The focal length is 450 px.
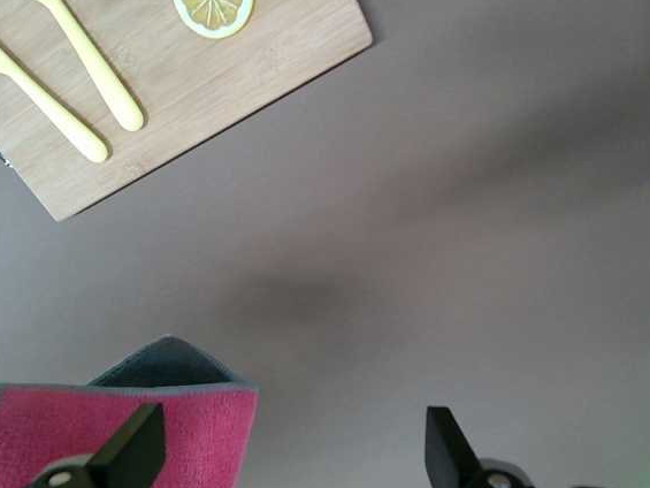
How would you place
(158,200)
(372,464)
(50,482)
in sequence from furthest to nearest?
(372,464) → (158,200) → (50,482)

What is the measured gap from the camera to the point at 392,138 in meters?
0.358

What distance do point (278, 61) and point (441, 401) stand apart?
369mm

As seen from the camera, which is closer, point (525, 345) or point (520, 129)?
point (520, 129)

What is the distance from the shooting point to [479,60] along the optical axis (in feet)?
1.066

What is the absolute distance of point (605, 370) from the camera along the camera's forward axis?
425 millimetres

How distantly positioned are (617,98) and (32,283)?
22.51 inches

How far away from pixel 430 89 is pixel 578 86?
0.106 metres

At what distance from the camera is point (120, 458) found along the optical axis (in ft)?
0.383

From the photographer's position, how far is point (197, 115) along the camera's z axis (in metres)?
0.358

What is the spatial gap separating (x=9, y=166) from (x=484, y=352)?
489 millimetres

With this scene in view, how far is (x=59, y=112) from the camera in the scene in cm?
36.7

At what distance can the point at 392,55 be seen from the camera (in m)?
0.331

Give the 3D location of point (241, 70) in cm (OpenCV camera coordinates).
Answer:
(-6.4, -13.1, 33.9)

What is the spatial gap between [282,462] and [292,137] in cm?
40.4

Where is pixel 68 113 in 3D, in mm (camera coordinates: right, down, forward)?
(-212, -108, 368)

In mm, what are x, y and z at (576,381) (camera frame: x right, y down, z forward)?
(251, 137, 436)

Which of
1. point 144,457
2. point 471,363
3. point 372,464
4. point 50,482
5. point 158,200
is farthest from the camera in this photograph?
point 372,464

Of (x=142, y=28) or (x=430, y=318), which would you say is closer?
(x=142, y=28)

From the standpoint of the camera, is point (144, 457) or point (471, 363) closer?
point (144, 457)

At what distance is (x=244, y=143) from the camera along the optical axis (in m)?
0.378

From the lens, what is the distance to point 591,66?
12.43 inches

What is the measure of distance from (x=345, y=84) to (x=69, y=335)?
415 mm
